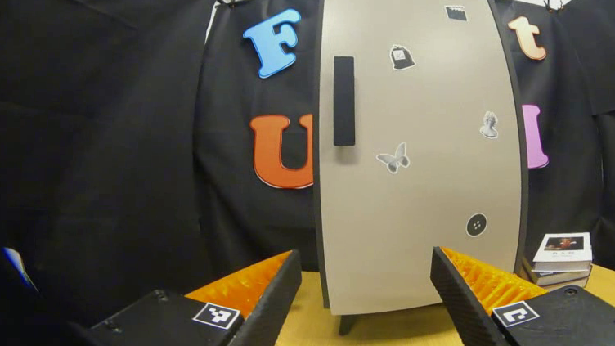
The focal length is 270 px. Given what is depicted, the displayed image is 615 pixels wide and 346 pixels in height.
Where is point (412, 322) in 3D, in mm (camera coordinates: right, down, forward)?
(202, 396, 470)

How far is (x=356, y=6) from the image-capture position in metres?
0.370

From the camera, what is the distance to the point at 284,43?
92.6 centimetres

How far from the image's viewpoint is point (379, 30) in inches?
14.52

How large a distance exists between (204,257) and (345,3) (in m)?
1.024

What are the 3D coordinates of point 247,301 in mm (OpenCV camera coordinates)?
(-29, 62, 97)

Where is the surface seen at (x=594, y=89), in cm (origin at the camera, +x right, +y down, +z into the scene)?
(121.1, -36.2, 54.9)

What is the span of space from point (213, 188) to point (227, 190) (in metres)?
0.069

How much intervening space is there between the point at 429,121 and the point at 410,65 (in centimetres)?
11.3

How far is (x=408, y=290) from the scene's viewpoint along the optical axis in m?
0.388

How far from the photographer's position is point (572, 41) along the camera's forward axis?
1.951ft

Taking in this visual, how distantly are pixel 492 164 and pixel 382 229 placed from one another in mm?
225

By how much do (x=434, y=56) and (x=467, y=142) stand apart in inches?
7.07

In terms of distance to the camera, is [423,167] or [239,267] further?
[239,267]

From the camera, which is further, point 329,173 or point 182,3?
point 182,3

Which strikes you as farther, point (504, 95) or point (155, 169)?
point (155, 169)

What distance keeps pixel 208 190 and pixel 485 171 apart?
0.910 metres

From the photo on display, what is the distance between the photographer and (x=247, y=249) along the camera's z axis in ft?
3.160

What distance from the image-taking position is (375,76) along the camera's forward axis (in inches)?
14.76

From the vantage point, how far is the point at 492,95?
351 mm

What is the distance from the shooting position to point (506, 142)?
352 mm
